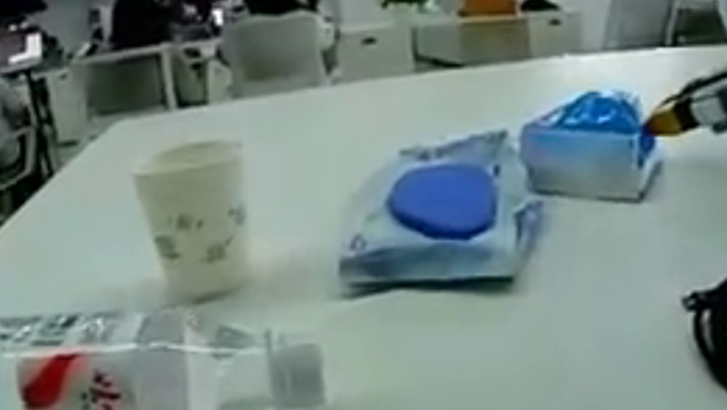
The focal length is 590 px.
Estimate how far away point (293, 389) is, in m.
0.216
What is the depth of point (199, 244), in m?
0.339
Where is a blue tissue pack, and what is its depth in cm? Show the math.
Position in the image: (447, 213)
Edges: (349, 213), (538, 204)
Apparent span = √((538 − 349)² + (213 − 204)²) = 189 px
Real span ≈ 13.2 cm
Distance from the camera = focal length × real span / apparent span = 590 × 13.2 / 189 = 41.2 cm
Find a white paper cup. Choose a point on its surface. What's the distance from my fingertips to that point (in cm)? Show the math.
Where the fingertips would meet: pixel (327, 400), depth ≈ 12.4 cm
White paper cup: pixel (193, 191), depth ≈ 32.9 cm
Forward = object depth − fingertip depth = 32.9 − 12.4 = 20.5 cm
Right of the fingertips ≈ -8.0 cm
Down from the fingertips ≈ -4.0 cm
Distance = √(forward² + right² + down²) = √(20.5² + (-8.0)² + (-4.0)²) = 22.4 cm
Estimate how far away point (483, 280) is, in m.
0.334
